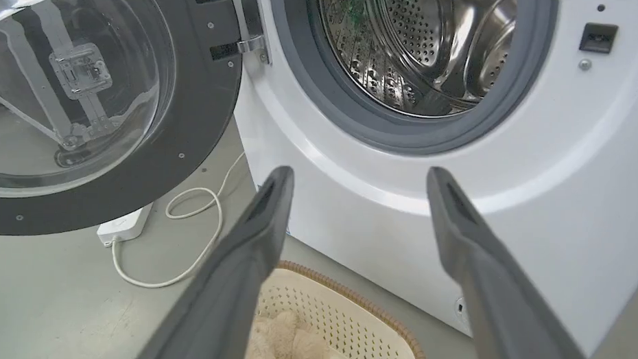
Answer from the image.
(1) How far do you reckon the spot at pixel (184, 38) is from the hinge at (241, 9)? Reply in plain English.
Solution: Straight-line distance, the spot at pixel (184, 38) to the hinge at (241, 9): 0.086 m.
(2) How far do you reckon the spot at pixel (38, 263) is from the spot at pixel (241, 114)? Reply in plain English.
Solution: Straight-line distance, the spot at pixel (38, 263) to the spot at pixel (241, 114): 0.653 m.
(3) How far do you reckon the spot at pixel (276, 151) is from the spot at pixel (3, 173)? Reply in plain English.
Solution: Straight-line distance, the spot at pixel (276, 151) to the spot at pixel (3, 173): 0.345 m.
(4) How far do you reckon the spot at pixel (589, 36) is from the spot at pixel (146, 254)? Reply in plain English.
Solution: Straight-line distance, the spot at pixel (589, 36) to the spot at pixel (146, 254): 0.882 m.
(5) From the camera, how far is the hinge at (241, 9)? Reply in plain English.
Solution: The distance between the lens and the hinge at (241, 9) is 0.458 m.
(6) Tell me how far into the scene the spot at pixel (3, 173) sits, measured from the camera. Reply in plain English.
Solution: In camera coordinates, the spot at pixel (3, 173) has a depth of 0.404 m.
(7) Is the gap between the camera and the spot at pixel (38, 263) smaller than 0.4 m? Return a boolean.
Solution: false
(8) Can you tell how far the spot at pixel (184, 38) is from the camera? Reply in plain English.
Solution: By my estimate, the spot at pixel (184, 38) is 0.436 m from the camera.
